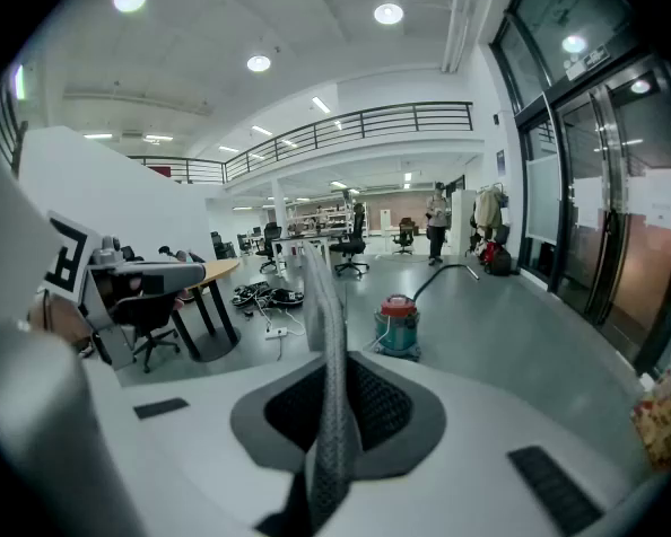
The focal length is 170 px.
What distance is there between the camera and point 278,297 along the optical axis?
2.09 metres

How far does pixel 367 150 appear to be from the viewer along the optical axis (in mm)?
3505

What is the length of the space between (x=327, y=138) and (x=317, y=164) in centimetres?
82.0

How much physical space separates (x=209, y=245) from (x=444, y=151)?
238.58 inches

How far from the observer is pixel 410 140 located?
3.03 meters

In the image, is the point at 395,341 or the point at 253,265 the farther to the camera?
the point at 253,265

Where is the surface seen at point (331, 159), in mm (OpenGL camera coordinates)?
(-118, 2777, -3893)

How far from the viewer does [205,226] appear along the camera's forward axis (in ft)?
12.09

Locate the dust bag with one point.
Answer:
(330, 352)

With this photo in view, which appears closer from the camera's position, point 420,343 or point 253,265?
point 420,343

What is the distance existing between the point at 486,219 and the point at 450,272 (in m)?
1.14

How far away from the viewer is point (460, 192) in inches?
133.86

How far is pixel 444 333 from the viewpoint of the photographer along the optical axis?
1.29 metres

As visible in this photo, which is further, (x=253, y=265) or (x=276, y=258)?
(x=253, y=265)

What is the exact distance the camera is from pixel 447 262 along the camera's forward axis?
3165 mm

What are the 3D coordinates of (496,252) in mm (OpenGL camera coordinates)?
(2722, 280, -2200)

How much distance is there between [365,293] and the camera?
2264 millimetres

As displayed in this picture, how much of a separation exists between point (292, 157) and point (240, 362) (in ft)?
15.95
